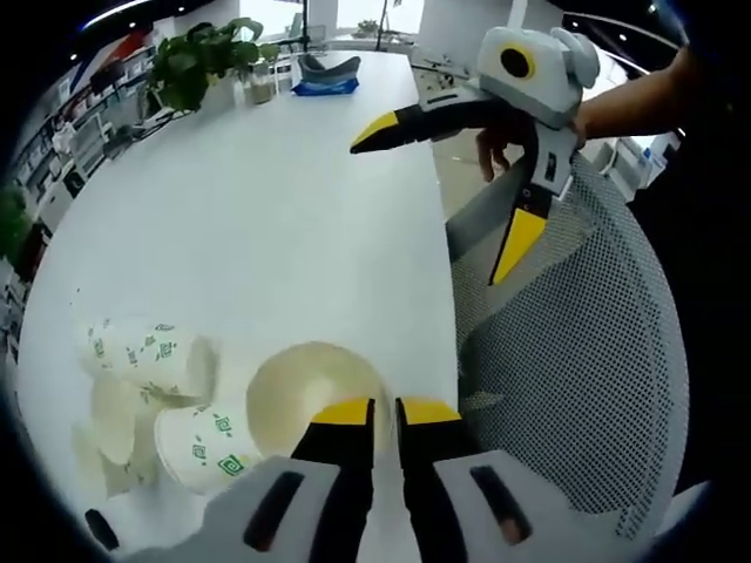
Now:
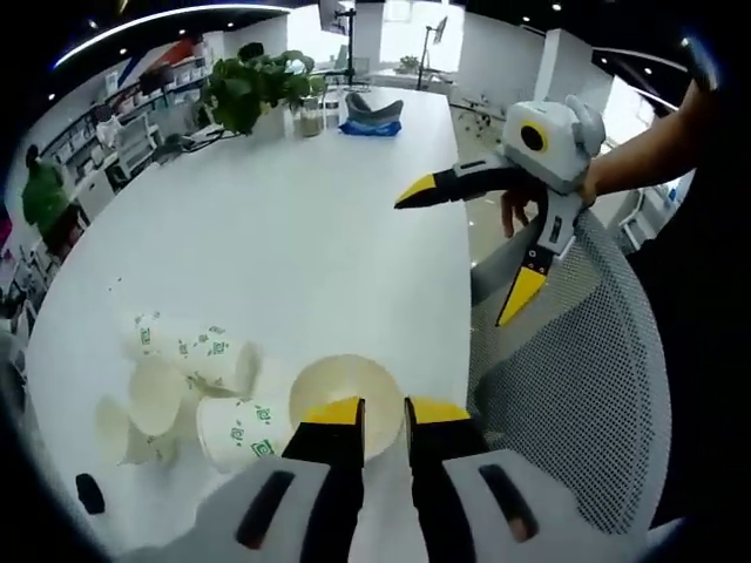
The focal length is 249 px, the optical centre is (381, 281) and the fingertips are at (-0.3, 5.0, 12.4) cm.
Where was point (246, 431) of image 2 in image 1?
[208, 447]
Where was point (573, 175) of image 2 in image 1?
[566, 107]
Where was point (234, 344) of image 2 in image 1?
[182, 342]
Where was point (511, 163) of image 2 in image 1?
[488, 95]
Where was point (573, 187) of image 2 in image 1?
[565, 121]
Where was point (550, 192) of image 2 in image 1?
[539, 126]
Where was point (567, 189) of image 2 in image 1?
[559, 123]
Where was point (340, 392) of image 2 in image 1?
[311, 388]
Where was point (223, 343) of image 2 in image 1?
[170, 343]
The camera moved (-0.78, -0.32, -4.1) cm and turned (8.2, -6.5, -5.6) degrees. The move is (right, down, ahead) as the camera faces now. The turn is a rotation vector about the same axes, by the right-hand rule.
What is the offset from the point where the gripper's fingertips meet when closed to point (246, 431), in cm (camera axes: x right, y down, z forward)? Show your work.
Same point in image 1: (208, 447)
Lens distortion: too large to triangulate
Depth ≈ 13.8 cm
Right of the camera ≈ -9.9 cm
Down from the camera ≈ 11.0 cm
From the fingertips = (right, down, depth) - fingertips = (-9.9, 11.0, 13.8) - (-0.3, 5.0, 12.4) = (-9.6, 6.0, 1.4) cm
Would closing now pinch that exact spot? no
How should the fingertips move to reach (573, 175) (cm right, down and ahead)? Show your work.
Same point in image 1: (566, 107)
Lens distortion: too large to triangulate
Depth ≈ 13.7 cm
Right of the camera ≈ 14.9 cm
Down from the camera ≈ -8.2 cm
From the fingertips = (right, down, depth) - fingertips = (14.9, -8.2, 13.7) - (-0.3, 5.0, 12.4) = (15.2, -13.2, 1.3) cm
Would closing now pinch that exact spot? no
